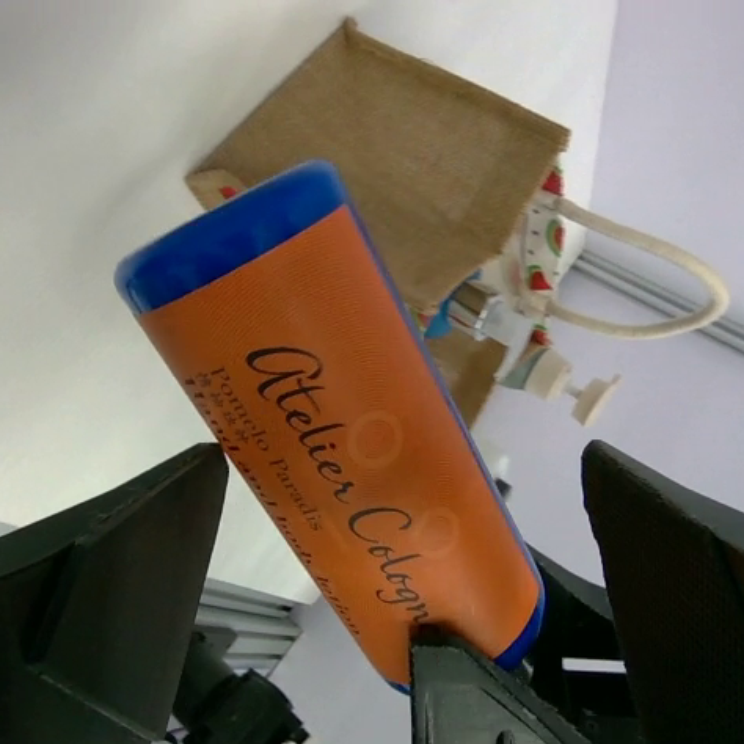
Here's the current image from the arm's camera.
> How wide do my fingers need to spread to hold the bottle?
Around 5 cm, I'd say.
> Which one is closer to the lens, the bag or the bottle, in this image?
Pretty sure it's the bottle.
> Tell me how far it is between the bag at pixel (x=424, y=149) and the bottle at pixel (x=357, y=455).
It's about 24 cm.
